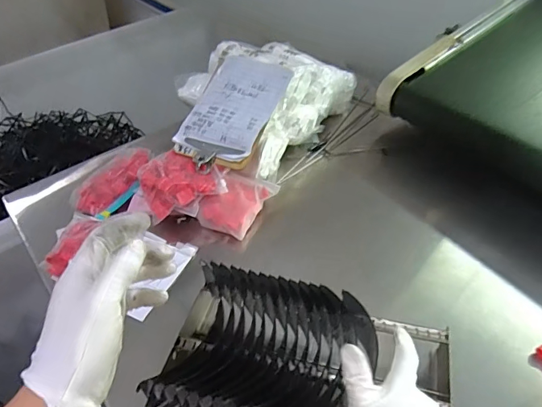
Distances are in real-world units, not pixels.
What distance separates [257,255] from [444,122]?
411mm

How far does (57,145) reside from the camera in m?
1.255

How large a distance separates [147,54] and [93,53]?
8.17 inches

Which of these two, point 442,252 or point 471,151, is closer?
point 442,252

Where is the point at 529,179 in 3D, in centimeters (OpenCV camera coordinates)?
(41.3, -3.9, 69.9)

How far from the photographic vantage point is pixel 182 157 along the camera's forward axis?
721 mm

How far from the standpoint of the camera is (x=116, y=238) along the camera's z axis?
1.132 feet

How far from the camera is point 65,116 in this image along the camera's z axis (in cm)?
140.0

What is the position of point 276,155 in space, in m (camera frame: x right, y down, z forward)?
(0.009, -0.089, 0.784)

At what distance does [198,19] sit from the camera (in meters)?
1.709

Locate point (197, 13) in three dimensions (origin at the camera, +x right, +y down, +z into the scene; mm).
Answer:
(-296, -764, 1699)

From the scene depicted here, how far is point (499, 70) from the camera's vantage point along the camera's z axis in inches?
31.59

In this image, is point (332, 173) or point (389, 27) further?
point (389, 27)

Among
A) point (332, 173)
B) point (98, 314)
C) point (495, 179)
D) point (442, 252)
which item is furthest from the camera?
point (332, 173)

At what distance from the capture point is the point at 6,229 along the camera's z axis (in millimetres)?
885

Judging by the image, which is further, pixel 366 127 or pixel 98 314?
pixel 366 127

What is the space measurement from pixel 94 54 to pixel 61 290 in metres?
1.506

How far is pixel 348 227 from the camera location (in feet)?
2.402

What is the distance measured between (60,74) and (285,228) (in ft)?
3.870

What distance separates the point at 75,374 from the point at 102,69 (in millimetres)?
1544

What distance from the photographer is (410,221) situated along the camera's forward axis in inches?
28.23

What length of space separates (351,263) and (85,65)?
133.7cm

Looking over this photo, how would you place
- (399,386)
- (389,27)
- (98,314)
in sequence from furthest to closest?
(389,27)
(399,386)
(98,314)
